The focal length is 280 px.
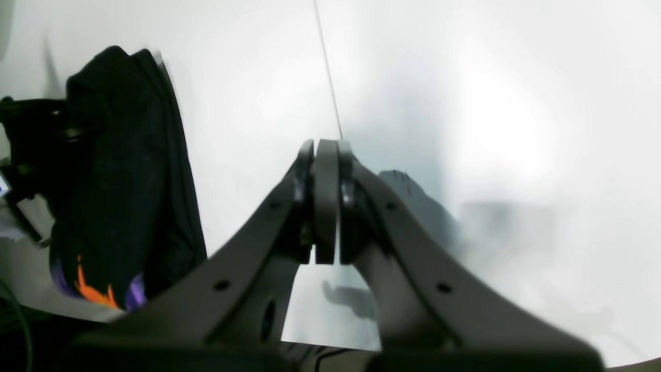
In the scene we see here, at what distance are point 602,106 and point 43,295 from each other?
675mm

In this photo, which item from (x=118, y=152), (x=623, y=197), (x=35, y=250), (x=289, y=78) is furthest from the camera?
(x=35, y=250)

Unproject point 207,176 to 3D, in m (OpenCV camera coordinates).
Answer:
(-0.105, -0.008, 0.240)

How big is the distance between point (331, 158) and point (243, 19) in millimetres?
159

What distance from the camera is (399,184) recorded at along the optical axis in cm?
17.5

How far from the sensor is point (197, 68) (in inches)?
8.83

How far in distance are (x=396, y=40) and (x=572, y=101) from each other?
3.67 inches

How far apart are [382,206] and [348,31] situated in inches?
5.24

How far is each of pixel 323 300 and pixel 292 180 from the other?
0.490ft

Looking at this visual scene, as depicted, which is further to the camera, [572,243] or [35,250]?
[35,250]

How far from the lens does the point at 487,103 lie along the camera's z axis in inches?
5.86

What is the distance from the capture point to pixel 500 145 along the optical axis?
0.492 feet

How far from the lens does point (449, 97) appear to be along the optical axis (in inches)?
6.14

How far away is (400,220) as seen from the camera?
78 millimetres

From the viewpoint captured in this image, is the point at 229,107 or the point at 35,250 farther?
the point at 35,250

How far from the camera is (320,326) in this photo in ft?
0.718

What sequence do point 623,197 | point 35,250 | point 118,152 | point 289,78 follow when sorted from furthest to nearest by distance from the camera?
point 35,250, point 118,152, point 289,78, point 623,197

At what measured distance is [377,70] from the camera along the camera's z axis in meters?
0.168

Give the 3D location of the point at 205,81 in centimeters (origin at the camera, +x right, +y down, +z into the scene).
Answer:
(-9.9, -8.3, 22.3)

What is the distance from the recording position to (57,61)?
0.998 feet

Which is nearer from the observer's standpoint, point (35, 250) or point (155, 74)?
point (155, 74)

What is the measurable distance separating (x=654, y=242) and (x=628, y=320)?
0.043 m

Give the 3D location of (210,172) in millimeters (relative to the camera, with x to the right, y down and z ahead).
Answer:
(-101, -11, 238)
